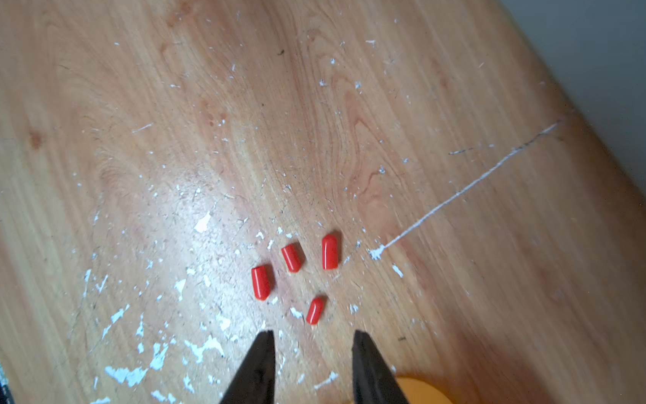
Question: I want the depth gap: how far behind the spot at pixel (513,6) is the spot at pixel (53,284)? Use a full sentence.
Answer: In this image, the spot at pixel (53,284) is behind the spot at pixel (513,6) by roughly 3.5 cm.

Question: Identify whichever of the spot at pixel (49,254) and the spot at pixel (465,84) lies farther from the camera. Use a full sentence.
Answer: Of the spot at pixel (49,254) and the spot at pixel (465,84), the one farther from the camera is the spot at pixel (49,254).

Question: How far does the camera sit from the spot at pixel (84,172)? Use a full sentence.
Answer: The picture puts the spot at pixel (84,172) at a depth of 22.4 cm.

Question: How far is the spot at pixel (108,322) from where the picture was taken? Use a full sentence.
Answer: The spot at pixel (108,322) has a depth from the camera of 21.8 cm.

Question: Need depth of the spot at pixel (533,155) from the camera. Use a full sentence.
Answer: Relative to the camera, the spot at pixel (533,155) sits at a depth of 18.7 cm.

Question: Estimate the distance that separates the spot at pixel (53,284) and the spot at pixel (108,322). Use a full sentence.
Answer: The spot at pixel (53,284) and the spot at pixel (108,322) sit about 6.3 cm from each other.

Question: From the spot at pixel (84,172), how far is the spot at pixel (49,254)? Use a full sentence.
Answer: The real-world distance between the spot at pixel (84,172) and the spot at pixel (49,254) is approximately 7.6 cm.

